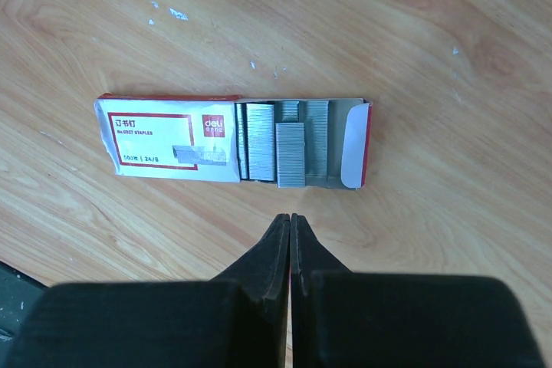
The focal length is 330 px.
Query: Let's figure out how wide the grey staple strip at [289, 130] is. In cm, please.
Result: The grey staple strip at [289, 130]: about 1.3 centimeters.
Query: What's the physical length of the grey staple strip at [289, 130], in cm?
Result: Estimated 2.9 centimeters.
